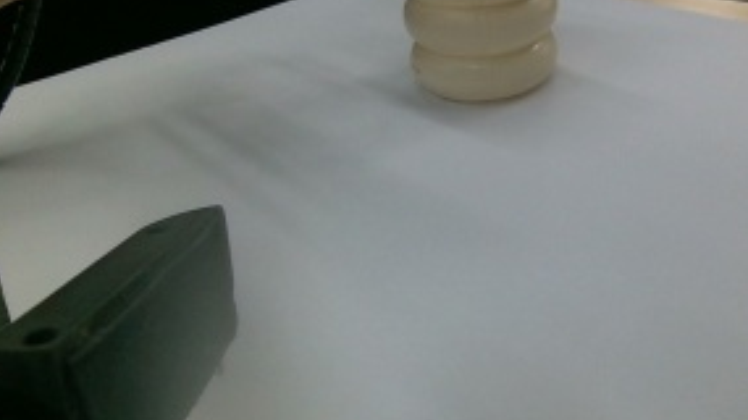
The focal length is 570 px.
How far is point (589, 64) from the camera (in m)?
0.410
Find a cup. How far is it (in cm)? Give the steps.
Pixel: (484, 14)
Edges: (405, 9), (555, 9)
Span in the image = 555 - 405 = 150 px
Real span ≈ 9.5 cm
Depth = focal length * real span / span in the image = 570 * 9.5 / 150 = 36.1 cm
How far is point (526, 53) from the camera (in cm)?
36.7
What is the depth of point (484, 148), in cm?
33.5
